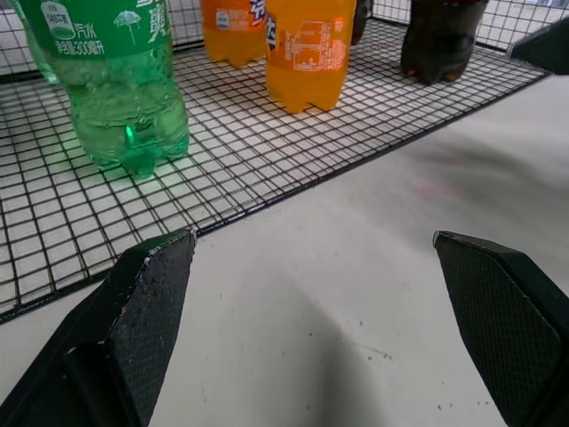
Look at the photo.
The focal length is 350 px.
**Question:** Does this frame include the green bottle? Reply YES or NO.
**Answer:** YES.

